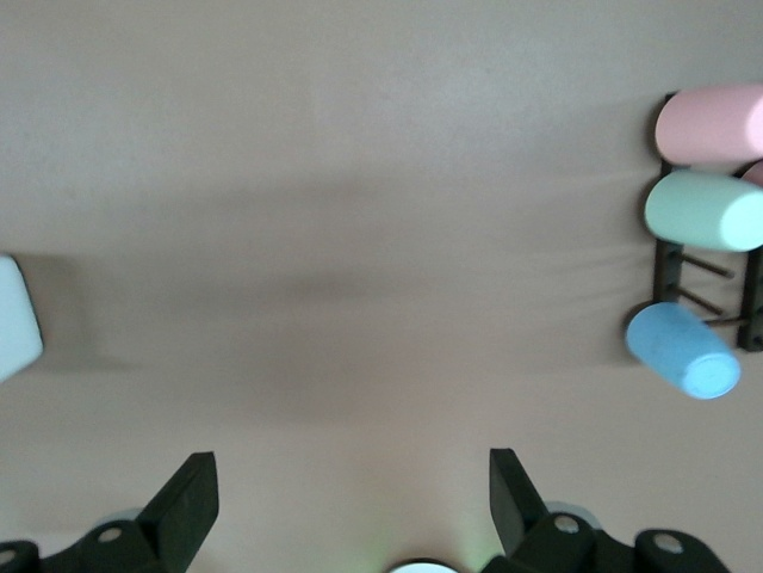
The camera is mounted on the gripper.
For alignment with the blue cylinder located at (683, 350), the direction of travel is right.
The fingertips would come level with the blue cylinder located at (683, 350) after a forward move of 0.294 meters.
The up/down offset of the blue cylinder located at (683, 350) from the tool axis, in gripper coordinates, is 0.038 meters down.
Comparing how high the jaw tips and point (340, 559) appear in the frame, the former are higher.
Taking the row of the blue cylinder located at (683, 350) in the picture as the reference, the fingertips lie below it.
